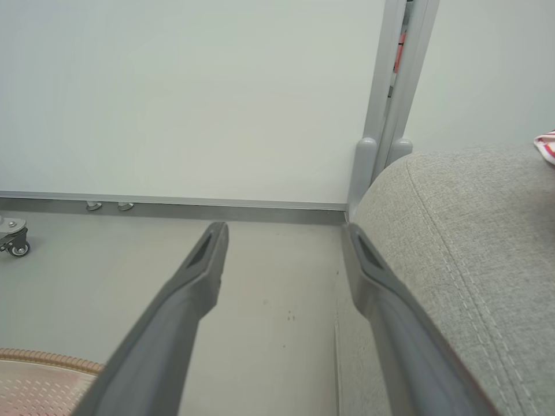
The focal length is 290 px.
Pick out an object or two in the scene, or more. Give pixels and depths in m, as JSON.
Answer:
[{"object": "grey upright post", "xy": [396, 86], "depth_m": 0.489}, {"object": "seat", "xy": [483, 242], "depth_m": 0.170}]

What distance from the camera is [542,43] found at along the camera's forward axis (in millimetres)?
430

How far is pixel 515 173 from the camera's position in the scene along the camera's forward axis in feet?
0.696

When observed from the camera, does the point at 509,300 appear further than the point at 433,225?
No

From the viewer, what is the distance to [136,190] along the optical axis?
2.154 ft

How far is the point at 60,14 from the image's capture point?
45.0 cm

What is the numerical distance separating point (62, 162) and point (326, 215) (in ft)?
2.077

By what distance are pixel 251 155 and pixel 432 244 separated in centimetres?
44.4

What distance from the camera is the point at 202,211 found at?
2.425 feet

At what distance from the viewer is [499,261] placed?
0.516ft

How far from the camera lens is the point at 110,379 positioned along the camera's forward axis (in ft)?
0.181

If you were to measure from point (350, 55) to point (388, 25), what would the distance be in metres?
0.068

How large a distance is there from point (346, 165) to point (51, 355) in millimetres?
543

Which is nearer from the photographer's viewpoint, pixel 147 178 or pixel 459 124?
pixel 459 124

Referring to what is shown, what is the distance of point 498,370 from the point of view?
122mm

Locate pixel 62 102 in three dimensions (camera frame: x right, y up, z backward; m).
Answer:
(-0.426, 0.209, -0.541)

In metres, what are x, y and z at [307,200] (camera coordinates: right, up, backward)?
(0.068, 0.016, -0.641)

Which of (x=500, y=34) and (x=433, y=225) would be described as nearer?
(x=433, y=225)
